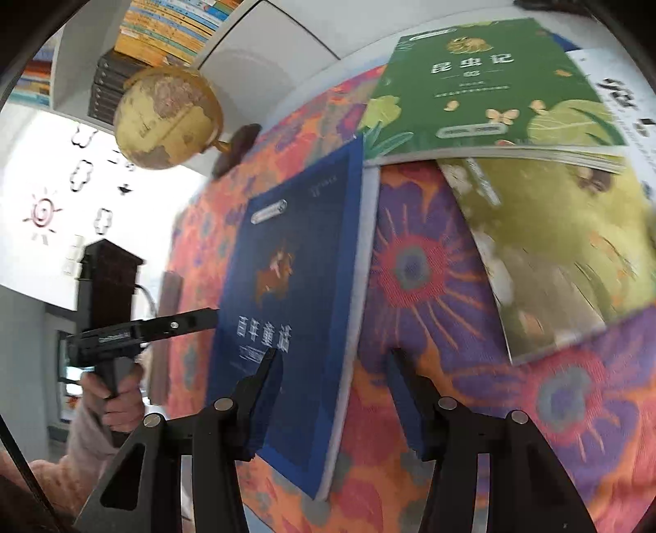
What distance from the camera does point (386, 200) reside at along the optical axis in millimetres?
136

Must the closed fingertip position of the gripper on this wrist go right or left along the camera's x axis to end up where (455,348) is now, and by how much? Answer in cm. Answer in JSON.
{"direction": "right", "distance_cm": 5.1}

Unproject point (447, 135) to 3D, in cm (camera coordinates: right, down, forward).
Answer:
(6.0, -7.9, 10.1)

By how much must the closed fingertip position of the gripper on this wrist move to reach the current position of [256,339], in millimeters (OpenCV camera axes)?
(-56, 0, 48)

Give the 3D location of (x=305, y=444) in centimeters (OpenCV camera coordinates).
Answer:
(-1.5, 8.9, 12.6)

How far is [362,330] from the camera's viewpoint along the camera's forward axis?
0.416 ft

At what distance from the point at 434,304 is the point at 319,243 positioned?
81 mm

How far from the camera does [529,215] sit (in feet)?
0.248

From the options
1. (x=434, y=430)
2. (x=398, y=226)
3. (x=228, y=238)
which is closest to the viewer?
(x=434, y=430)

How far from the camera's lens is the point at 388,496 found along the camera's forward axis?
0.300ft

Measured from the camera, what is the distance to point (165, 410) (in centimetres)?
32.1

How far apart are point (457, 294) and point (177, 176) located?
1.945 metres

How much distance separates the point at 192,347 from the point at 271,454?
191 millimetres

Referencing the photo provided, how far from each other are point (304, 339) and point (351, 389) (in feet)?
0.135

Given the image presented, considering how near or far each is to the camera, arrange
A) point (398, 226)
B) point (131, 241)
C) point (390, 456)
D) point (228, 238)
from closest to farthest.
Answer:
point (390, 456) < point (398, 226) < point (228, 238) < point (131, 241)

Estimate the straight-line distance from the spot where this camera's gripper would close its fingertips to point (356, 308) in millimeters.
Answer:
30

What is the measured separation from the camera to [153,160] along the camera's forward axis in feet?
0.903

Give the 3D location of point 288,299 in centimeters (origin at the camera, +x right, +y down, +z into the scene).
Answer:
(-2.7, 0.6, 16.3)

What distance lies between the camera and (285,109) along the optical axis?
32.2cm

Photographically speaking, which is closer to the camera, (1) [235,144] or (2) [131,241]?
(1) [235,144]

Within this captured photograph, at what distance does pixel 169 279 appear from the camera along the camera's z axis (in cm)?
35.4

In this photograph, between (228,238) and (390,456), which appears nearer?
(390,456)

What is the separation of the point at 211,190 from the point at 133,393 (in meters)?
0.338

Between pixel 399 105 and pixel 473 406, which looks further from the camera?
pixel 399 105

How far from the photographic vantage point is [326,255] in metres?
0.149

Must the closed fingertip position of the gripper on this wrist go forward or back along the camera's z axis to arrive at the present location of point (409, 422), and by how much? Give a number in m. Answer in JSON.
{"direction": "back", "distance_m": 0.053}

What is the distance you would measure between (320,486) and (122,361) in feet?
0.705
